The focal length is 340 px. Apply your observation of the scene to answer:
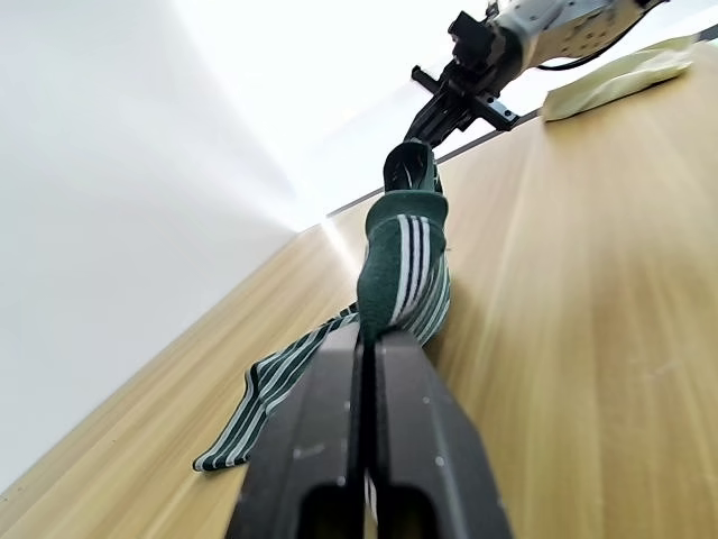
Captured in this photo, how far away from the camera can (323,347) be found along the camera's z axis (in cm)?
8.0

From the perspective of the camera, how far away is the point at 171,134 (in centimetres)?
77.7

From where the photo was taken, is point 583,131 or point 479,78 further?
point 583,131

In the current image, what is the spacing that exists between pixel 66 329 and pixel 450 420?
74.1 centimetres

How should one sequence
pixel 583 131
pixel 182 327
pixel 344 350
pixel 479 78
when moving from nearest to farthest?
pixel 344 350
pixel 479 78
pixel 583 131
pixel 182 327

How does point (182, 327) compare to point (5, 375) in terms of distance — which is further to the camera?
point (182, 327)

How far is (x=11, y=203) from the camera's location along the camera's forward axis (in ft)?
1.81

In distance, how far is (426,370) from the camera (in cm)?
7.2

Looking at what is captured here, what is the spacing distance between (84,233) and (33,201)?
0.279 feet

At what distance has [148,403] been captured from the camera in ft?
1.78

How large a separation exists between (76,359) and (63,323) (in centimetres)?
6.5

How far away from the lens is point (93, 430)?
563 millimetres

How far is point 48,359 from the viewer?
21.93 inches

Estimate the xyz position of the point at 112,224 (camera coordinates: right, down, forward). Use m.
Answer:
(-0.491, -0.134, 0.663)

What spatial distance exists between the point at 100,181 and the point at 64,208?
0.282 feet

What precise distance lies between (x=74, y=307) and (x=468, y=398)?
0.69 meters

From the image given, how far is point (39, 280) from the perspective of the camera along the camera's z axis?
565 mm

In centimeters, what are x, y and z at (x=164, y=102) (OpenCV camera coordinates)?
(-45.7, -43.3, 77.5)

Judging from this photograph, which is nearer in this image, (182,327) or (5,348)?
(5,348)

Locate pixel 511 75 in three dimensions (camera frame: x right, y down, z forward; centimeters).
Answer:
(13.5, -20.1, 31.5)

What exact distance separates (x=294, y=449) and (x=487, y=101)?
358 mm

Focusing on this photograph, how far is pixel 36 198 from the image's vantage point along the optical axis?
0.58 m

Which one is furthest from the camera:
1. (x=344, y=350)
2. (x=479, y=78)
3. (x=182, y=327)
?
(x=182, y=327)
